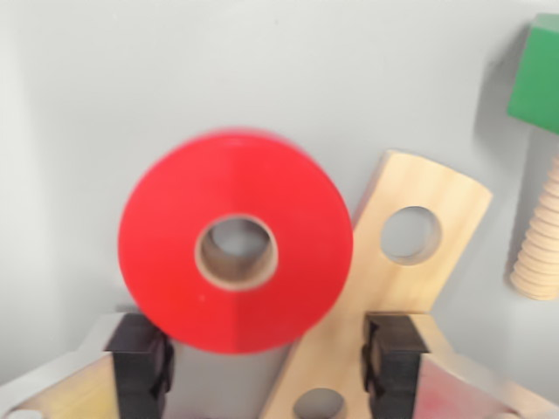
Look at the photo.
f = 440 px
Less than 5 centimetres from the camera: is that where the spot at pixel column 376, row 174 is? no
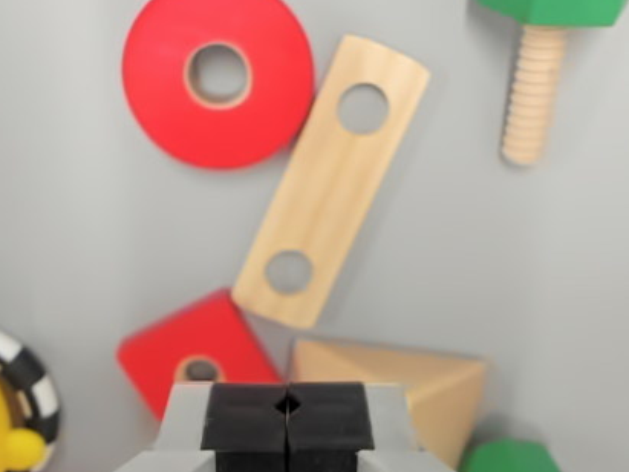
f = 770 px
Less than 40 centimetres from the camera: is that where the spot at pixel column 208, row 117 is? yes
